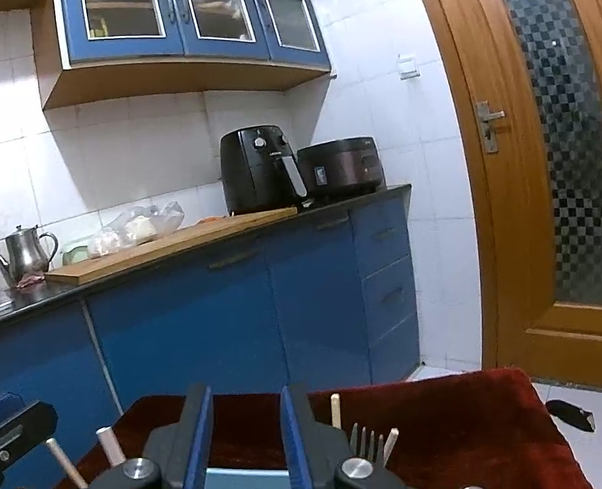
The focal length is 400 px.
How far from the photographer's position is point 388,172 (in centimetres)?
155.4

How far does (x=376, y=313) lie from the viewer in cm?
136.9

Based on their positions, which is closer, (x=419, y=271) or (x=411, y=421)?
(x=411, y=421)

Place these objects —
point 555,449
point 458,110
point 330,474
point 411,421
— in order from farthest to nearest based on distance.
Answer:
point 458,110, point 411,421, point 555,449, point 330,474

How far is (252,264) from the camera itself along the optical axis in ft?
3.14

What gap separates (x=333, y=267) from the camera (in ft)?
3.90

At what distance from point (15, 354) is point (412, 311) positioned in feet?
4.65

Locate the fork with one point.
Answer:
(368, 443)

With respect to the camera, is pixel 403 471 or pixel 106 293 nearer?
pixel 403 471

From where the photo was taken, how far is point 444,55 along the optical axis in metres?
1.25

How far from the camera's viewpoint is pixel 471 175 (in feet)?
4.35

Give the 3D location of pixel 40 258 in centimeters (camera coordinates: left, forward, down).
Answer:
(70.9, 91.3, 2.2)

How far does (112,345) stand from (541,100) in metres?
1.42

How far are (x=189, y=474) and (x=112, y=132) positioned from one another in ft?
4.38

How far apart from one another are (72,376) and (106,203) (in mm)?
695

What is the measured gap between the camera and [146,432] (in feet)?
1.51

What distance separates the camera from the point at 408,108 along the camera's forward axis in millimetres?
1418

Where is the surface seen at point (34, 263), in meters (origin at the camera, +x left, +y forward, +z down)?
(0.718, 0.896, 0.033)
